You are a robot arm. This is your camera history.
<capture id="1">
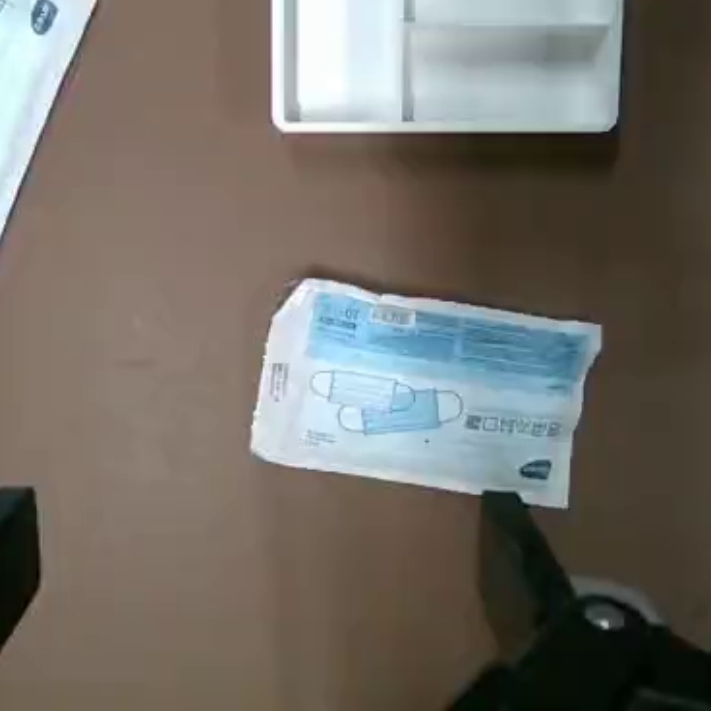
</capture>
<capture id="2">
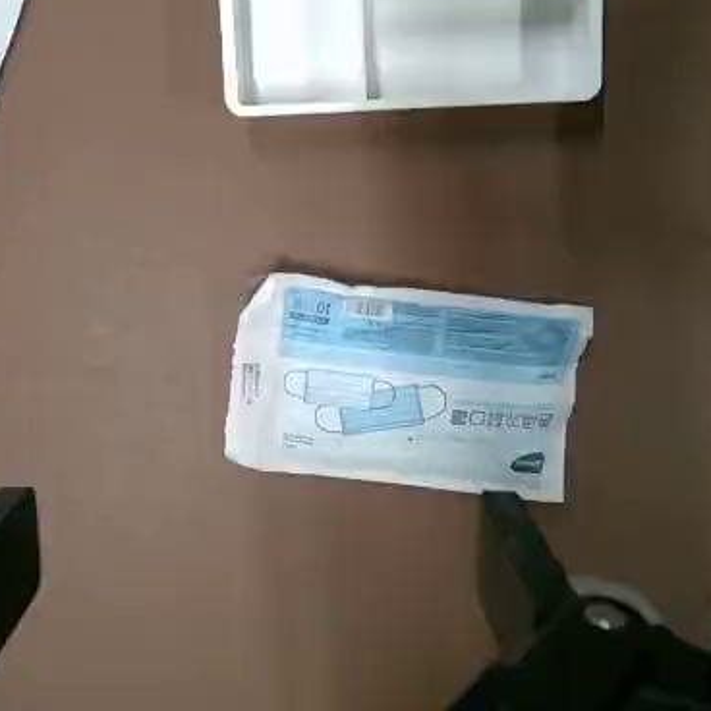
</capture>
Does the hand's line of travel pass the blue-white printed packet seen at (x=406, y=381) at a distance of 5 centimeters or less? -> no
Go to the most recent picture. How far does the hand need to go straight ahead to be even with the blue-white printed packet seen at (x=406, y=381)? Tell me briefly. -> Around 35.4 centimeters to go.
